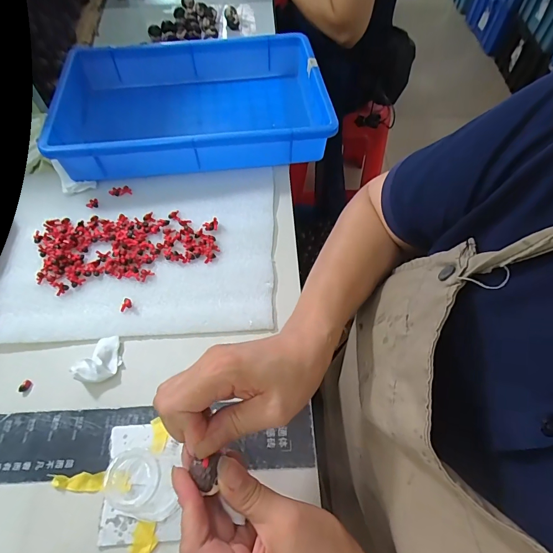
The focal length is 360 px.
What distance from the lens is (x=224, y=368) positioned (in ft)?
0.718

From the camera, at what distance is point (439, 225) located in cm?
27.4

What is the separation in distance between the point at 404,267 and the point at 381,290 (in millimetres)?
29

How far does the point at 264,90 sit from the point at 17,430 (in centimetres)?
56.0

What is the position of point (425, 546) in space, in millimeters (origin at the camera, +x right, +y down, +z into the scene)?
(91, 164, 217)

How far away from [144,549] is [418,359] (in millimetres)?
266

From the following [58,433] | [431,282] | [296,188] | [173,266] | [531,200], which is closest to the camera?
[531,200]

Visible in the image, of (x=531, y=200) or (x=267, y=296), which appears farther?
(x=267, y=296)

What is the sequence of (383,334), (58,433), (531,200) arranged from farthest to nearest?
1. (58,433)
2. (383,334)
3. (531,200)

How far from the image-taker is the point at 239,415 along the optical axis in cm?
23.0

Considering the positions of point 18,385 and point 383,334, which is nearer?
point 383,334

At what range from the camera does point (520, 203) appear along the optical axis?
203 mm

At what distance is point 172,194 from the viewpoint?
470mm

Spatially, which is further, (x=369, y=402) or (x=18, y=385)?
(x=18, y=385)

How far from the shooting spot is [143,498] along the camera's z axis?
0.255 m

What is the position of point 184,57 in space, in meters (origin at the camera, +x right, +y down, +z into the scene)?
(-0.145, -0.346, 0.562)

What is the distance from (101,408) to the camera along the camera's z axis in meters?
0.342

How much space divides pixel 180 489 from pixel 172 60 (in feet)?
1.960

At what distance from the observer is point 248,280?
407 millimetres

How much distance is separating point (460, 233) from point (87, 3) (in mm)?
876

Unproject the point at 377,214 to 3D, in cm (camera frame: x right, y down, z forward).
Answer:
(9.8, -6.0, 34.6)

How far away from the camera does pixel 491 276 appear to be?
0.206 meters

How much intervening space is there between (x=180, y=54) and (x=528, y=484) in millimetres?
653
